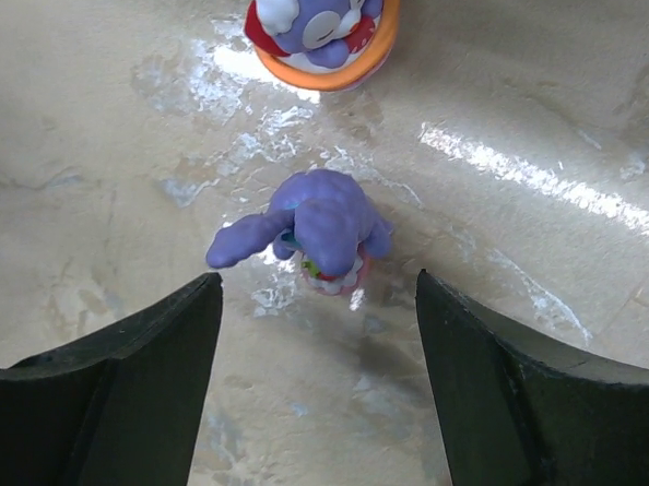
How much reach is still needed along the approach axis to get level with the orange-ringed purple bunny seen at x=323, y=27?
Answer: 0.040 meters from the fingertips.
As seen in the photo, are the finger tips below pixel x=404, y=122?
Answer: Yes.
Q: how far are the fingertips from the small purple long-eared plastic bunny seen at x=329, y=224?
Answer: It measures 0.048 meters.
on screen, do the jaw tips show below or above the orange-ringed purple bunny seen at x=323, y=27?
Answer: In the photo, the jaw tips are below the orange-ringed purple bunny seen at x=323, y=27.
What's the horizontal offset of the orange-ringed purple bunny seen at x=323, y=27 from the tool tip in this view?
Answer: Best guess: 0.002 meters right.
